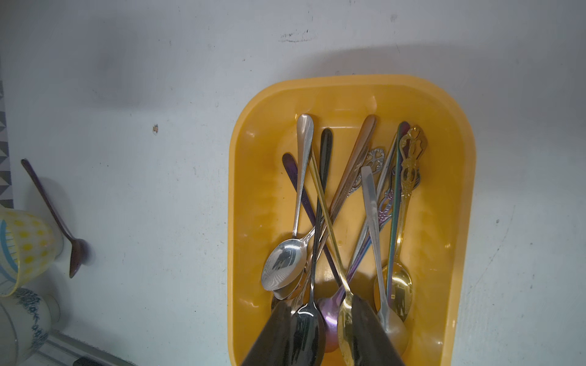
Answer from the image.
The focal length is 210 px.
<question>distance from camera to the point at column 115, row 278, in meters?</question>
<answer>0.295 m</answer>
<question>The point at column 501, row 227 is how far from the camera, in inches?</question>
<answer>6.8 in</answer>
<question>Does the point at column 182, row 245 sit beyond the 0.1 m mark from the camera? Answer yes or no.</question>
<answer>yes</answer>
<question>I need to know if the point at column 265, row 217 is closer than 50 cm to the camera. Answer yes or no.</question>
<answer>yes</answer>
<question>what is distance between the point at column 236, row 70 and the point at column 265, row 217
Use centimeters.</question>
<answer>15.4 cm</answer>
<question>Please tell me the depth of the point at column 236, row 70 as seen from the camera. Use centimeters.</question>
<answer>22.5 cm</answer>
